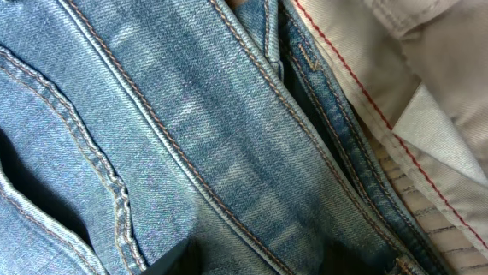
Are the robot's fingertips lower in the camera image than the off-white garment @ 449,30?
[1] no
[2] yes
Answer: 2
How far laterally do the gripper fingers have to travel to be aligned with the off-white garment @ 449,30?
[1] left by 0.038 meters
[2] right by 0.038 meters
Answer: 2
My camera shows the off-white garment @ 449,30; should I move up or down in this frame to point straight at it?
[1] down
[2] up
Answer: 2
